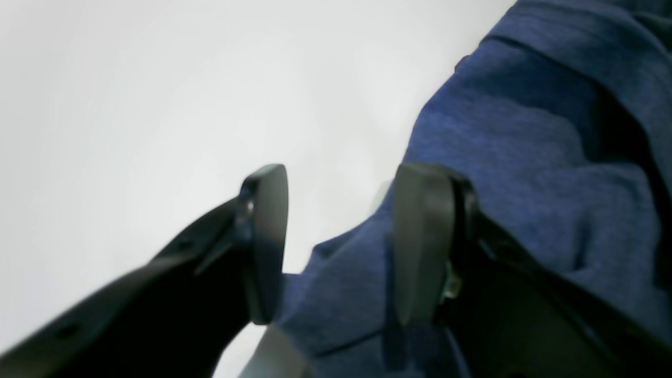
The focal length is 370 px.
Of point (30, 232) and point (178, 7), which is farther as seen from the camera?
point (178, 7)

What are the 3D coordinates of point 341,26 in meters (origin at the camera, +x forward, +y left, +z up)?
(0.243, -0.004, 0.103)

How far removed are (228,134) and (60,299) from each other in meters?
0.096

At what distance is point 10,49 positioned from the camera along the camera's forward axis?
0.198 metres

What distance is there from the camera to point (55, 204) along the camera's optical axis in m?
0.157

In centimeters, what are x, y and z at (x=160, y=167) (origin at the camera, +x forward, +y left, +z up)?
(17.2, 7.8, 0.9)

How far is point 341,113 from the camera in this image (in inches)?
8.00

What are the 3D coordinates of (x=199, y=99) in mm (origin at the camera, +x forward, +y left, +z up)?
(196, 69, 45)

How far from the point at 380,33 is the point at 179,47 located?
0.395ft

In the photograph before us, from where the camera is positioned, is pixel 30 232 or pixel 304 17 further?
pixel 304 17

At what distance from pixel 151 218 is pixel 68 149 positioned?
5.2 centimetres

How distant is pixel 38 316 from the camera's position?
133mm

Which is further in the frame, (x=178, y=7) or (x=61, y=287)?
(x=178, y=7)

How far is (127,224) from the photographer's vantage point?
0.510 ft

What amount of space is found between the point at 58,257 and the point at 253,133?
0.310 feet

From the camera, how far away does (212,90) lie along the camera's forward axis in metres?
0.200

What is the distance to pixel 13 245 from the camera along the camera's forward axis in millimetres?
146

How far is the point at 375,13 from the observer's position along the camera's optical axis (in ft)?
0.836

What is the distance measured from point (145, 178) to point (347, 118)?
10.1 cm

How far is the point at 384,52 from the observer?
9.24 inches

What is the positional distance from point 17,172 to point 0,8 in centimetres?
11.3
